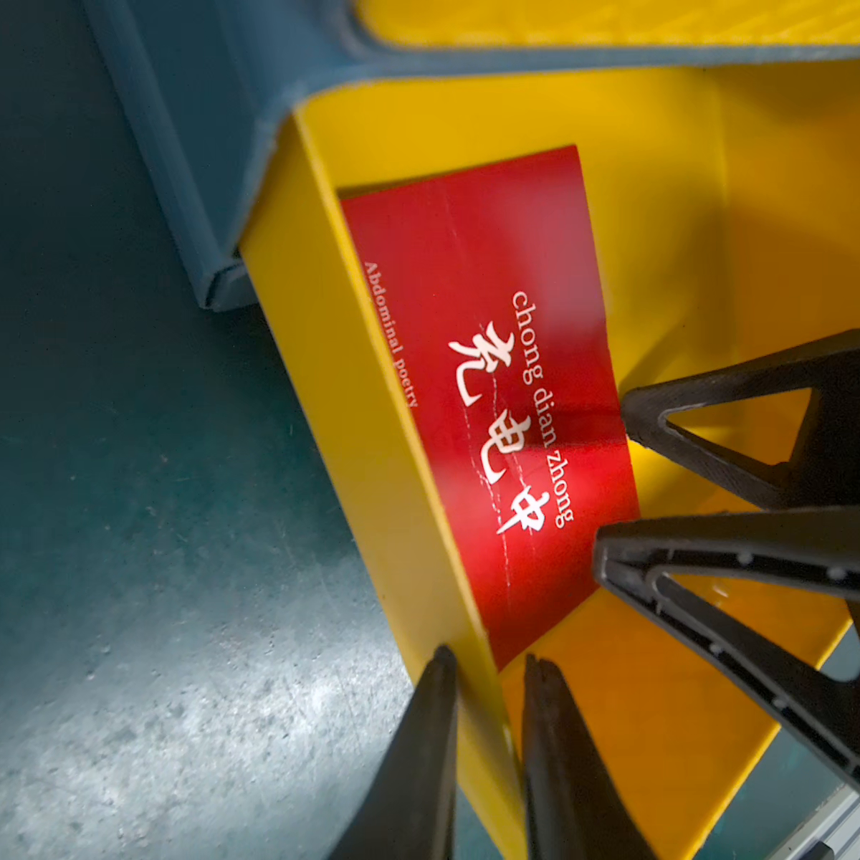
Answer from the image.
Horizontal position check: is the yellow drawer seen at x=743, y=165 right or left of the gripped red postcard in the image?
(A) right
(B) left
Answer:
A
Tell me: is the yellow drawer seen at x=743, y=165 closer to or farther from the camera than the gripped red postcard?
(A) closer
(B) farther
Answer:
B
The gripper should line up with the gripped red postcard. Does that mean moving down or up in the image?
(A) down
(B) up
Answer:
B
